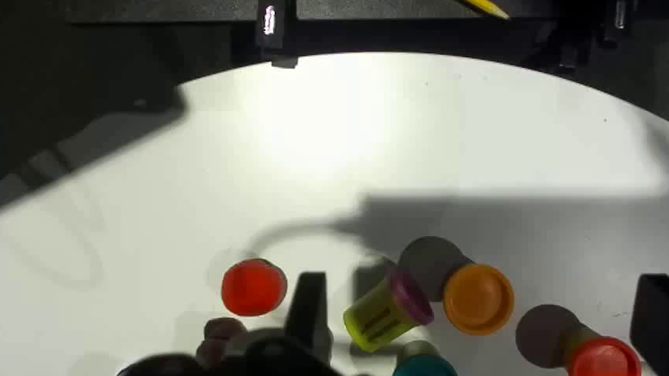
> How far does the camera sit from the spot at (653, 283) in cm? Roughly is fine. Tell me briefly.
That's 14 cm.
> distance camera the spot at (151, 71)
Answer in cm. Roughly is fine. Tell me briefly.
About 124 cm from the camera.
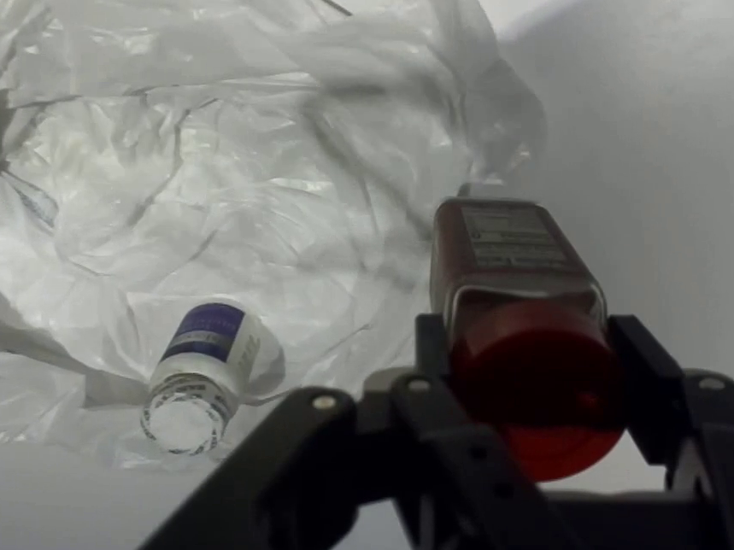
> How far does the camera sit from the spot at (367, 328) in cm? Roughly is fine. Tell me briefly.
That's 36 cm.
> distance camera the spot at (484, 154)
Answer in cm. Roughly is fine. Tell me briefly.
About 31 cm from the camera.
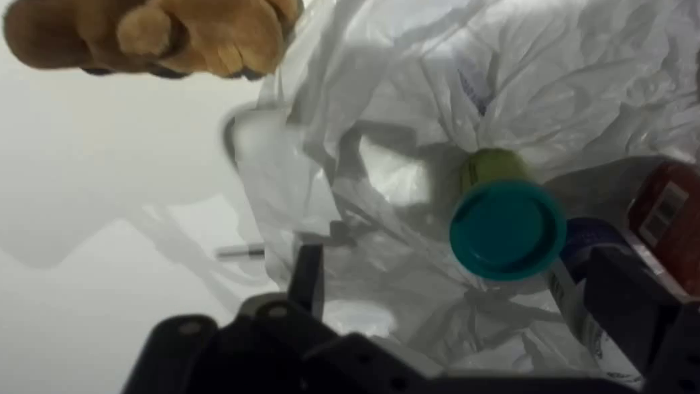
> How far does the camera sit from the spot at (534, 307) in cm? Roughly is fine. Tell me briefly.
That's 28 cm.
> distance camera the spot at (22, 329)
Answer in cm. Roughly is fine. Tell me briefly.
About 36 cm from the camera.
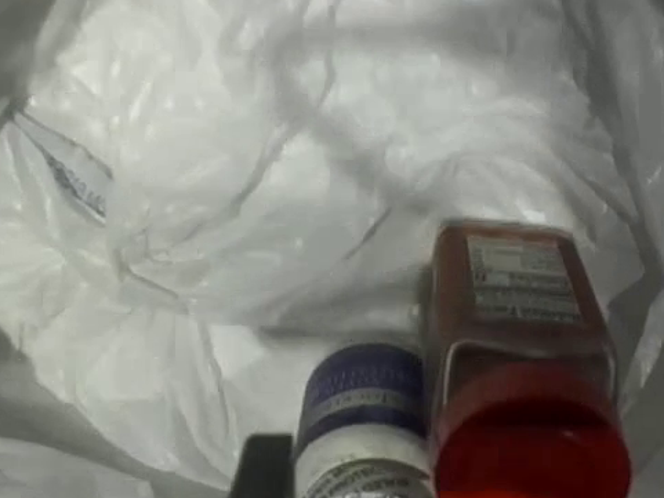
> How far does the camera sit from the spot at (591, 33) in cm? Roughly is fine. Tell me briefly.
That's 28 cm.
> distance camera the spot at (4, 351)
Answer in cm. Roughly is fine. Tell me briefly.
About 33 cm from the camera.
